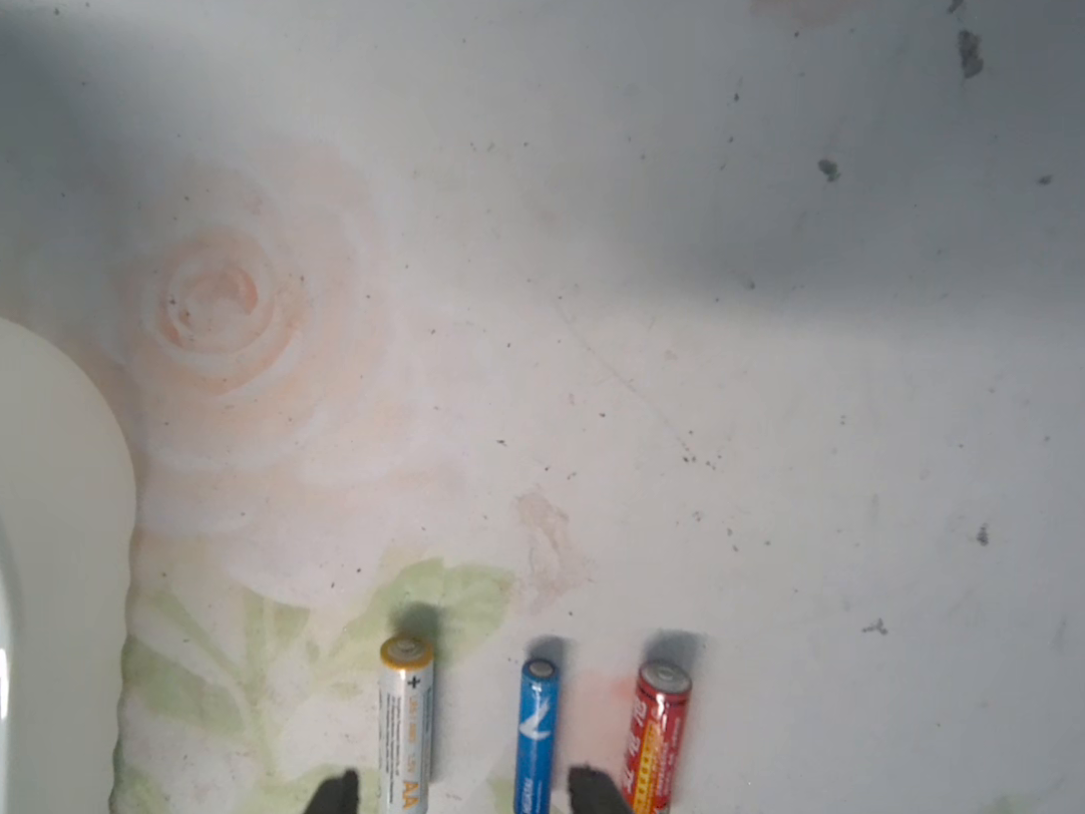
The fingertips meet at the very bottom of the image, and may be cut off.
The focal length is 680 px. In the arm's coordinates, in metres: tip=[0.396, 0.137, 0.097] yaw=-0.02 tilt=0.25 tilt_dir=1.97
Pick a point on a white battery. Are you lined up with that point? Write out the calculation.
White battery: pixel (406, 727)
Going straight down, the gripper lands at: (480, 537)
Offset right in the picture ~ -0.018 m
Offset up in the picture ~ -0.047 m
Picture right, in the arm's axes = (cos(yaw), sin(yaw)) = (cos(-0.02), sin(-0.02)) = (1.000, -0.020)
Picture up, in the arm's axes = (-sin(yaw), cos(yaw)) = (0.020, 1.000)
Move = offset right * picture right + offset up * picture up = -0.018 * (1.000, -0.020) + (-0.047) * (0.020, 1.000) = (-0.019, -0.047) m
Goal = tip + move = (0.396, 0.137) + (-0.019, -0.047) = (0.377, 0.090) m
Distance to move = sqrt((-0.019)**2 + (-0.047)**2) = 0.051 m
Lined up (within 0.02 m)? 0.051 >= 0.02, so no
